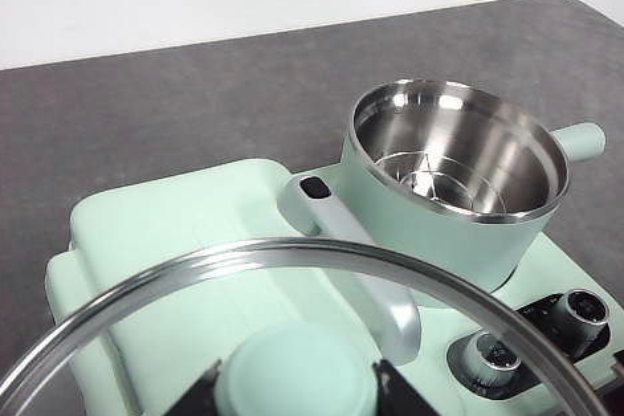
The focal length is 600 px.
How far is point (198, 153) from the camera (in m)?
0.59
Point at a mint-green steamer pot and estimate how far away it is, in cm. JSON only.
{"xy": [453, 176], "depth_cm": 49.3}
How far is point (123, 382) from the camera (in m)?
0.34
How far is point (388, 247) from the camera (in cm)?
40.8
